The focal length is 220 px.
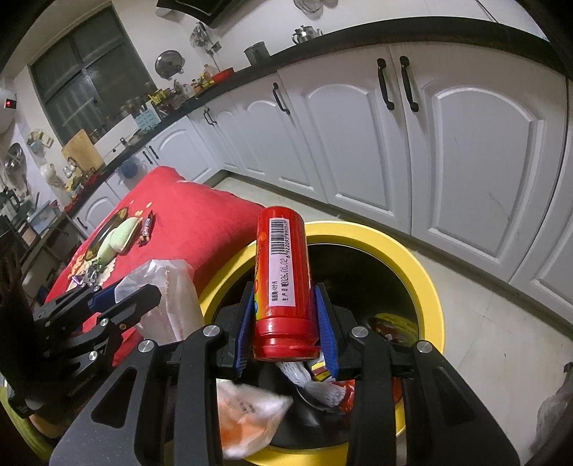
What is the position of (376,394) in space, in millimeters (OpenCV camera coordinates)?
(26, 46, 47)

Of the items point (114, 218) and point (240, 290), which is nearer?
point (240, 290)

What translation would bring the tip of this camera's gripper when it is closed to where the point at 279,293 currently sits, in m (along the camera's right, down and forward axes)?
(-0.004, -0.009, -0.028)

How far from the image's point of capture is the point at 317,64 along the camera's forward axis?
0.45 meters

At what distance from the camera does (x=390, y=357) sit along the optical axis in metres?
0.07

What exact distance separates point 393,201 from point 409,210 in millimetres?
60

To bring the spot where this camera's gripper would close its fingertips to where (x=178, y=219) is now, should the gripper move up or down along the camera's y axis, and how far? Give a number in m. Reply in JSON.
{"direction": "up", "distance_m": 0.062}

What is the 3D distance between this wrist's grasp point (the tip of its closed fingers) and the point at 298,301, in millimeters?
29

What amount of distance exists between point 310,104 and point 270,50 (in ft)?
3.08

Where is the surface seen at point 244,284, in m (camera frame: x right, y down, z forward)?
(-0.055, 0.065, 0.287)

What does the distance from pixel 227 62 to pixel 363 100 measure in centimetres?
165.5

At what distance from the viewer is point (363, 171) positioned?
0.65m

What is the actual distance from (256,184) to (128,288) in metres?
1.39

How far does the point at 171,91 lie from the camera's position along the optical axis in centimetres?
161.0

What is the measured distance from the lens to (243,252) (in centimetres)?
28.4

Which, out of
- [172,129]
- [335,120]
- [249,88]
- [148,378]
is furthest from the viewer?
[172,129]

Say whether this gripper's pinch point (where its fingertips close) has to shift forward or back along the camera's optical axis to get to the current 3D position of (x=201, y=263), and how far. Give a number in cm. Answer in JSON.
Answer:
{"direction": "forward", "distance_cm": 12.3}

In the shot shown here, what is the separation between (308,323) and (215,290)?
0.20m

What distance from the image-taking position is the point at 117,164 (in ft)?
4.08

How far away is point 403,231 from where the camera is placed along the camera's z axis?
2.254ft

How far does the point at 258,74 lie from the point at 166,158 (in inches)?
47.07

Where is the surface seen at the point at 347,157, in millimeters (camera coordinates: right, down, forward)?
(199, -250, 655)

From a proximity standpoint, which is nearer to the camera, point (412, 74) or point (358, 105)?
point (412, 74)

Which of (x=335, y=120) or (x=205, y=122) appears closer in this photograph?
(x=335, y=120)

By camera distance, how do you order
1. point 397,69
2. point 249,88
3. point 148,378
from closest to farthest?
point 148,378 → point 397,69 → point 249,88

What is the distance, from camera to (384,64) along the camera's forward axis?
324mm

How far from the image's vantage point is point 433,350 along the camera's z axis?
61mm
